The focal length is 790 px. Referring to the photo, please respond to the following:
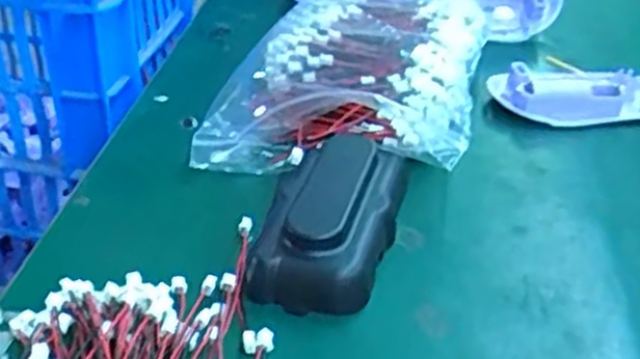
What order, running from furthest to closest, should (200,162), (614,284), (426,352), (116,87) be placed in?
(116,87), (200,162), (614,284), (426,352)

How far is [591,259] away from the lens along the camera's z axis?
33.8cm

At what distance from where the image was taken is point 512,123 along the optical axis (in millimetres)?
433

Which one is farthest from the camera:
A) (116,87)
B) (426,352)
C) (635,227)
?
(116,87)

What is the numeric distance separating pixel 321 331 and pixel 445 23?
224 mm

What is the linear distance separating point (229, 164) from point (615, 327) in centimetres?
19.5

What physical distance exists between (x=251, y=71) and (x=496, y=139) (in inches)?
5.45

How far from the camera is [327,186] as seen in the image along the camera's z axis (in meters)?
0.340

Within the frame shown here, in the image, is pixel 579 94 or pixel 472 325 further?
pixel 579 94

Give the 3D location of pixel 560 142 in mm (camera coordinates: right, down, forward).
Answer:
(127, -20, 418)

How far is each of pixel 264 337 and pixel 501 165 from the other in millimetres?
168

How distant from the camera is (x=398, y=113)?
0.383 meters

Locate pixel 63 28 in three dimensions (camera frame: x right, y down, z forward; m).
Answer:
(-0.154, -0.091, 0.474)

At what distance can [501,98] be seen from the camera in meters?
0.444

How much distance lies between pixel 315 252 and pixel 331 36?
16.5 centimetres

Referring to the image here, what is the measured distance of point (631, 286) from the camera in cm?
32.4

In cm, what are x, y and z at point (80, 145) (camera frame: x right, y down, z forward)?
(-15.9, -2.2, 52.4)

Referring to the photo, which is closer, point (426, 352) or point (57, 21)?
point (426, 352)

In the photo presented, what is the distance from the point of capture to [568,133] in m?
0.425

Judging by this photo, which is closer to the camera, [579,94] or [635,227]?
[635,227]

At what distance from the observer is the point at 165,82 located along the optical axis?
49.9 centimetres

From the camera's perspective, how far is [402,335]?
29.9 cm

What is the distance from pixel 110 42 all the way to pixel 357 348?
28.7 centimetres
